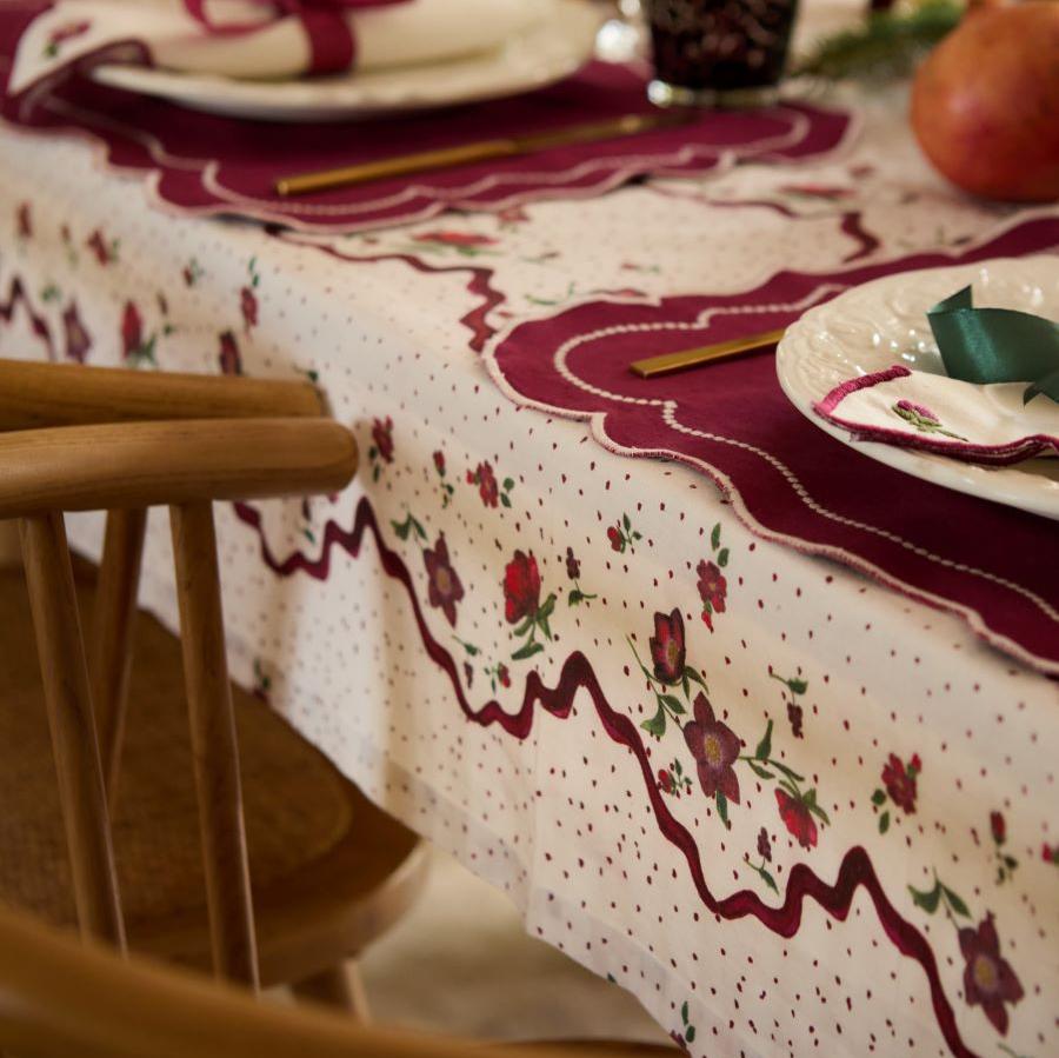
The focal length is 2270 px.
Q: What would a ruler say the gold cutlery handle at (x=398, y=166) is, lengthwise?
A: 11.0 cm
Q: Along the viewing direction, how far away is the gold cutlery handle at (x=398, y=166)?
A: 102.2 cm
